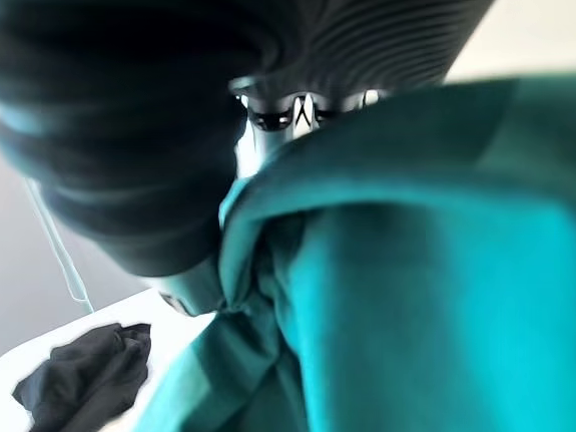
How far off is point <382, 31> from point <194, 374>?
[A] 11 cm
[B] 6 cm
[A] 11 cm
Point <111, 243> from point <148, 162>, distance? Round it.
2 cm
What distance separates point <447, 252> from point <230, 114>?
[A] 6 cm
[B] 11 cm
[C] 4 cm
[A] 6 cm
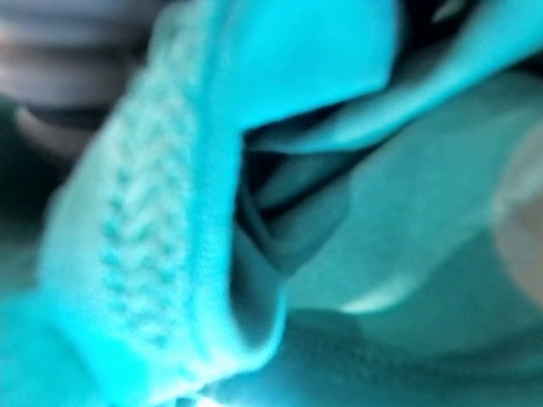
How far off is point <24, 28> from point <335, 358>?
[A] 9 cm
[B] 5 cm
[A] 9 cm
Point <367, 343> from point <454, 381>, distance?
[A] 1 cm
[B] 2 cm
[B] 2 cm
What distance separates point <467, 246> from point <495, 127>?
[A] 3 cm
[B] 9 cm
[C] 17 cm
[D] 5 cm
[A] 3 cm
